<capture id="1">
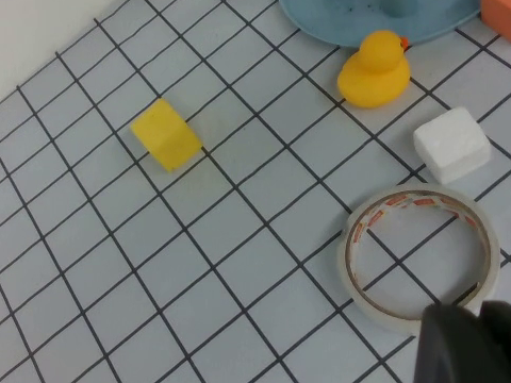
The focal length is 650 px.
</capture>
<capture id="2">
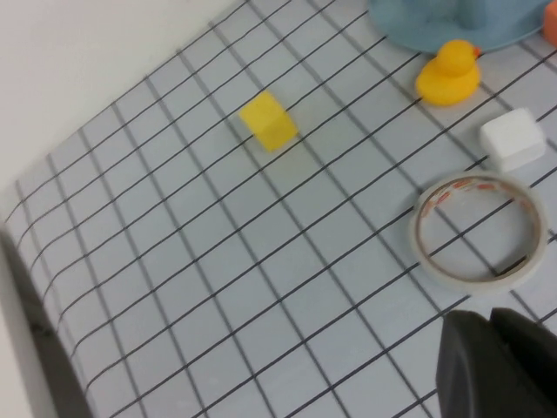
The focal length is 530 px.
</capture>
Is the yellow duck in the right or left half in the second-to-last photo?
right
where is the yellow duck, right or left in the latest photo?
right
